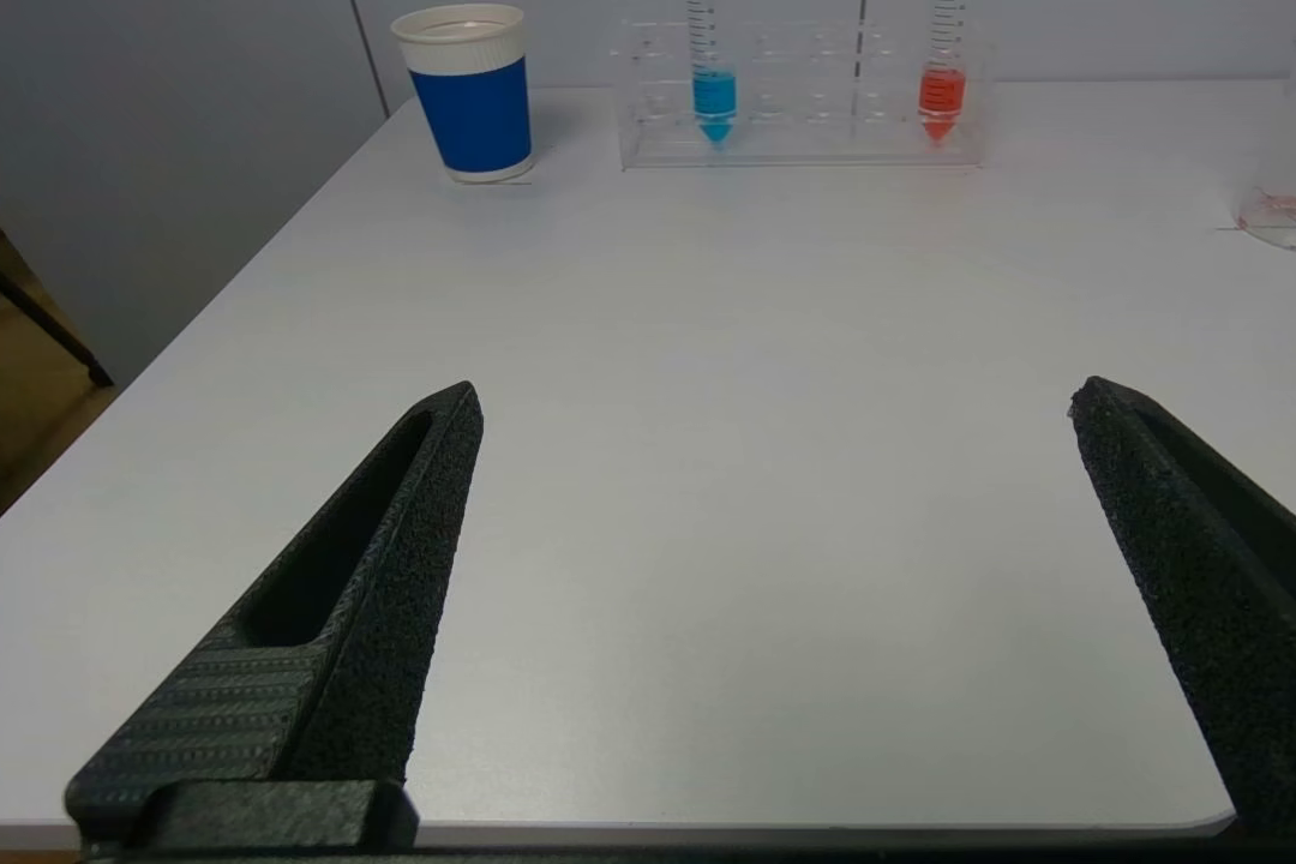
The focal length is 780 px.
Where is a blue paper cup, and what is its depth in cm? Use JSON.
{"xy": [463, 40], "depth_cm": 44.6}
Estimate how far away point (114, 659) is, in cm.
24.8
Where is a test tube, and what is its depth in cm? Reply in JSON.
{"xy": [714, 82], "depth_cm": 49.6}
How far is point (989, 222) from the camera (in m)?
0.454
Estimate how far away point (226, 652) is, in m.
0.073
